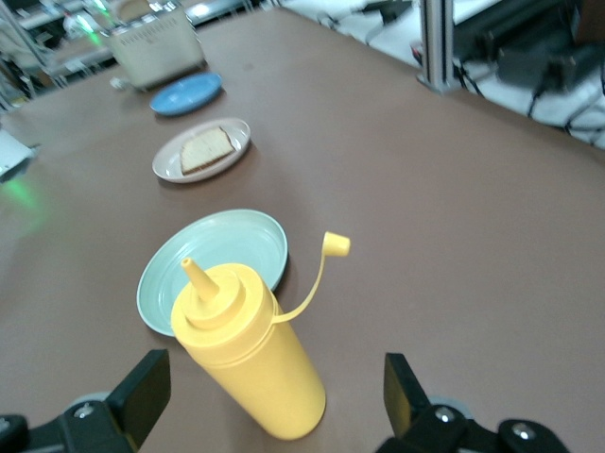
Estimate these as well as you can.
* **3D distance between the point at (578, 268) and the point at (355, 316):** 21.8 cm
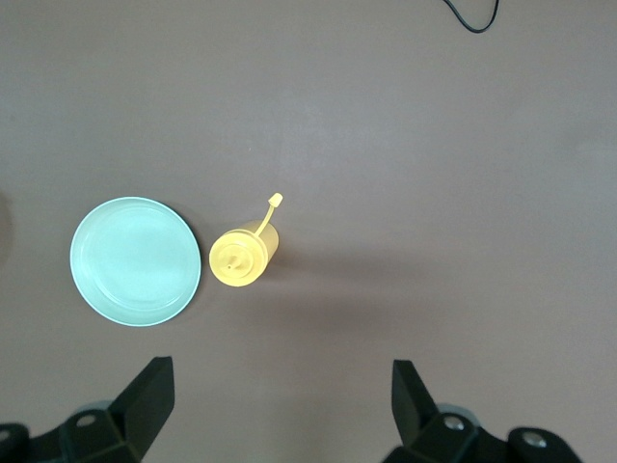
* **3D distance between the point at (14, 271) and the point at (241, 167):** 40.0 cm
